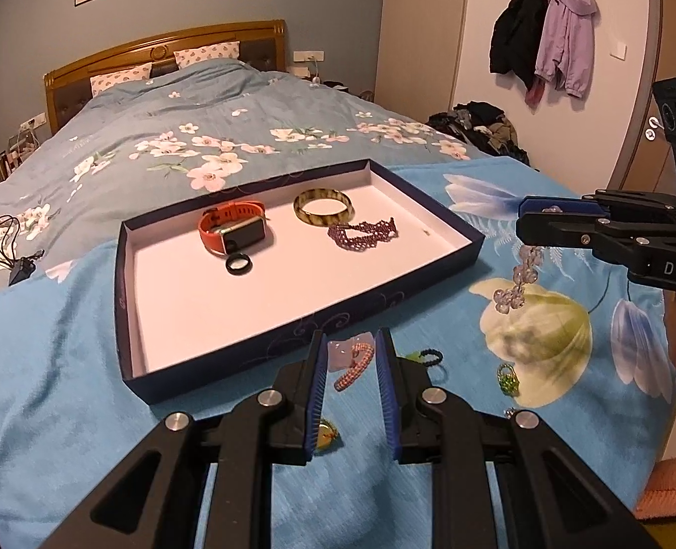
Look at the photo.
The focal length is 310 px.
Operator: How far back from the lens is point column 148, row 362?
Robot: 17.9 cm
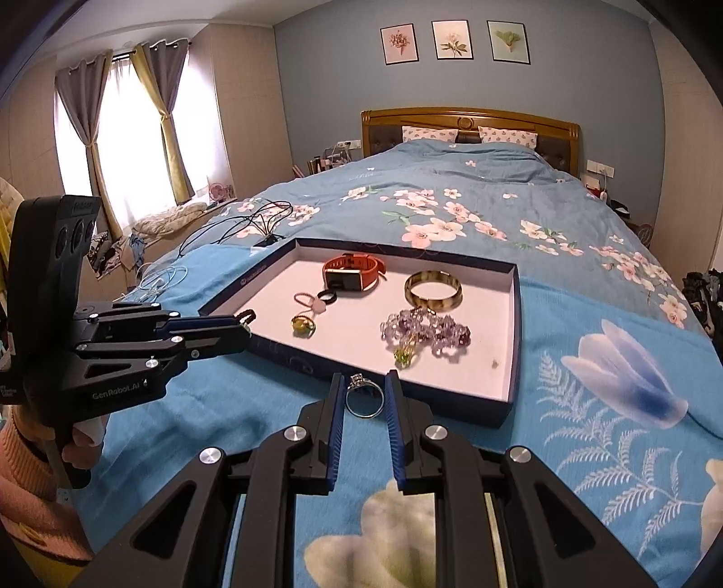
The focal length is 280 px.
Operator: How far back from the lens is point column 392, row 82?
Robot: 171.6 cm
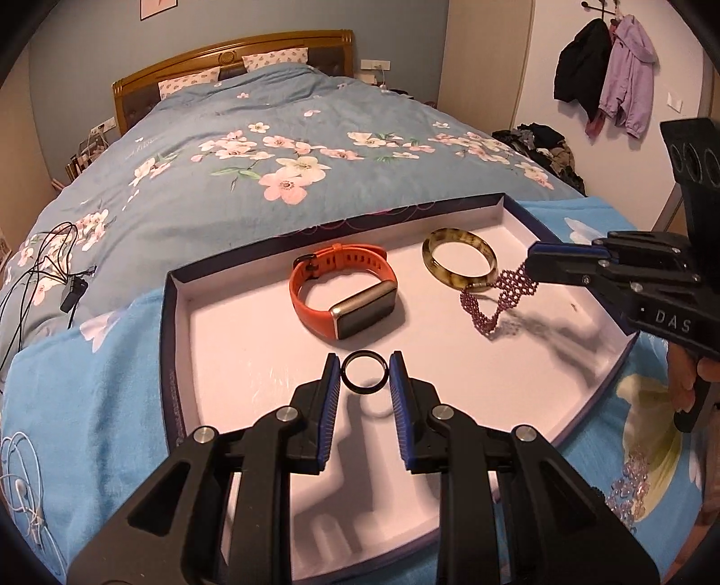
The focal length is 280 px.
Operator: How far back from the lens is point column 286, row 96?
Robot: 109.5 cm
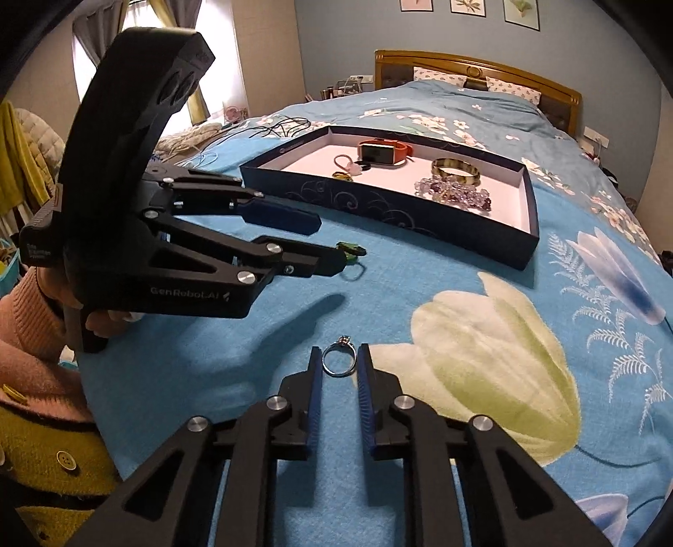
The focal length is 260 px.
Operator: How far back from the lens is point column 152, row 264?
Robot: 7.4 cm
